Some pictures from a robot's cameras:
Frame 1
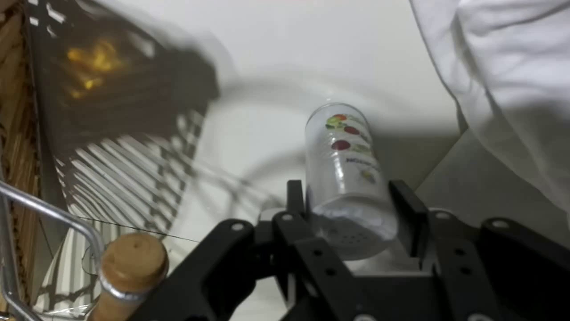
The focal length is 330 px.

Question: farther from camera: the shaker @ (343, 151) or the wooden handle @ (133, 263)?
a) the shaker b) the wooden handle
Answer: a) the shaker

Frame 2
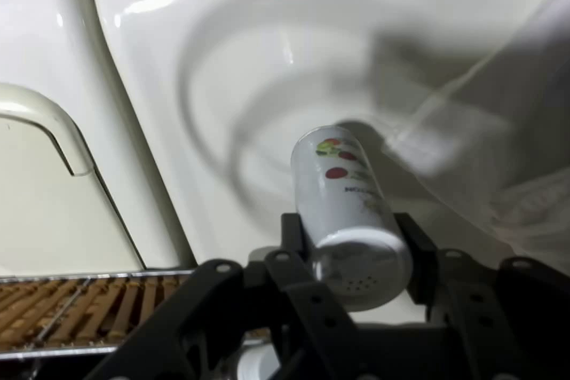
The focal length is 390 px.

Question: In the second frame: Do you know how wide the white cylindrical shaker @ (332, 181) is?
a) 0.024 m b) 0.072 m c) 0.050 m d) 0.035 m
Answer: d) 0.035 m

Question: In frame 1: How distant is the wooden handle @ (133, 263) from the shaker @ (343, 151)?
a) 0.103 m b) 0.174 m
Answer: a) 0.103 m

